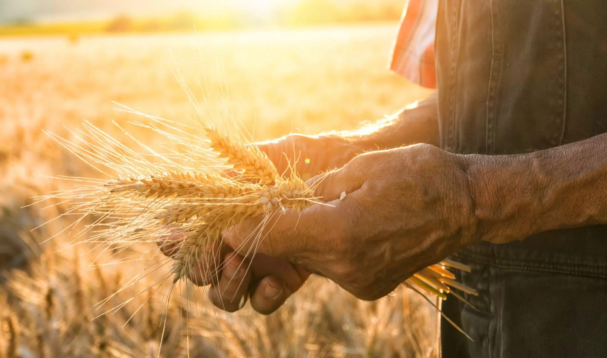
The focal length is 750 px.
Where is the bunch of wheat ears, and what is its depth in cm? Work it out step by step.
Location: (188, 195)
Endpoints: (58, 177), (468, 268)
Size in pixels = √((468 − 58)² + (268 − 177)²) = 420 px
Real size ≈ 33.0 cm
Depth = focal length × real size ÷ size in pixels = 750 × 33.0 ÷ 420 = 58.9 cm
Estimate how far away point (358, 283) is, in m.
0.58
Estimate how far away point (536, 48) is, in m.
0.57
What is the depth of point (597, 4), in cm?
55.0
